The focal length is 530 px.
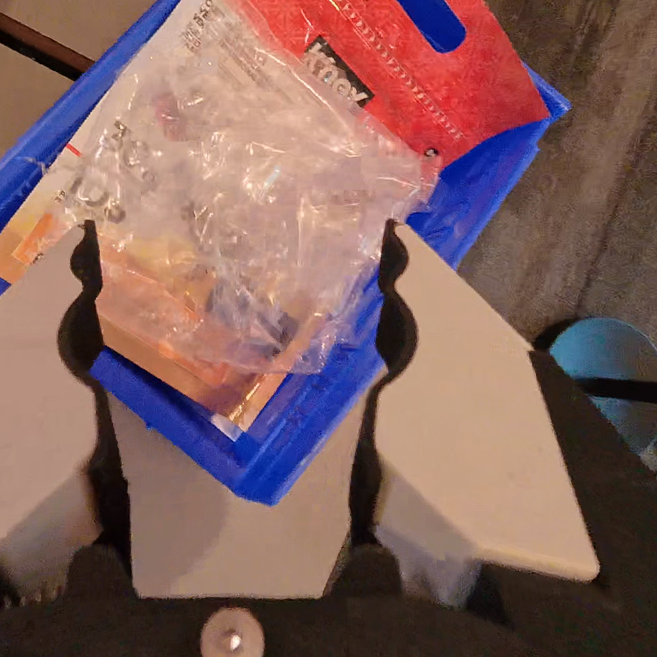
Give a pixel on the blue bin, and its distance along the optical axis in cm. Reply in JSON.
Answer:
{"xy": [490, 189], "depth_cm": 31.7}

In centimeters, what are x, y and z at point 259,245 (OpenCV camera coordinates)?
(-3.7, -4.3, 26.4)

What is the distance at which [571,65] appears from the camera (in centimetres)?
164.2

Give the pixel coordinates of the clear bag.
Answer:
[243,223]

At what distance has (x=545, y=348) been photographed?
1.571 metres

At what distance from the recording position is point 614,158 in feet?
5.472

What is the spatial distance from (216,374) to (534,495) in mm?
275

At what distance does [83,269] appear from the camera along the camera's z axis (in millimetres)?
106

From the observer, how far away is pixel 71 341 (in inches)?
3.46

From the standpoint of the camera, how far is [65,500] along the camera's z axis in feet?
0.211

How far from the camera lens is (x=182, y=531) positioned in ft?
1.152

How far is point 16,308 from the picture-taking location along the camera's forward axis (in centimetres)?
8.9

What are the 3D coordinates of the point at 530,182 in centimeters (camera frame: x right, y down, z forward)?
(54.9, -42.1, 158.3)

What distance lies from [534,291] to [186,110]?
1445 mm
